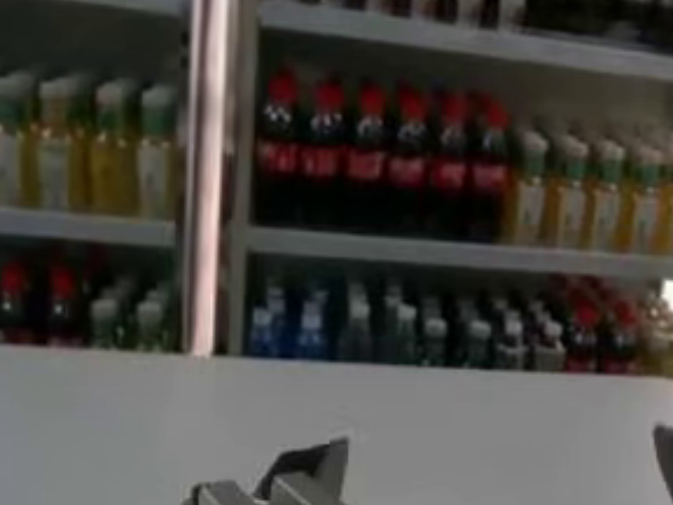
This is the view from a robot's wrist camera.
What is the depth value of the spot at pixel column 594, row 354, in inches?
53.7 in
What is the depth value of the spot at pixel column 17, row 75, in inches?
51.2 in
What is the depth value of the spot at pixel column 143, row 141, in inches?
50.5 in
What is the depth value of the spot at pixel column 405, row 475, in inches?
18.5 in
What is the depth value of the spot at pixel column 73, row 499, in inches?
17.1 in
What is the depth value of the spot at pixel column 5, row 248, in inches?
59.4 in
